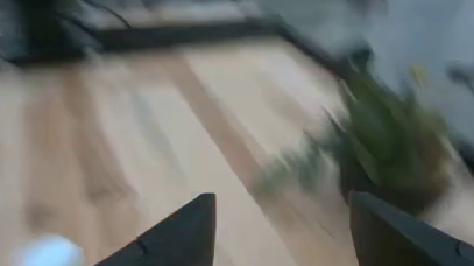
- I'm aiming for the potted plant at (384, 144): left or right from here?
- right
- Estimate the distance from the camera to the potted plant at (384, 144).
- about 26.4 cm
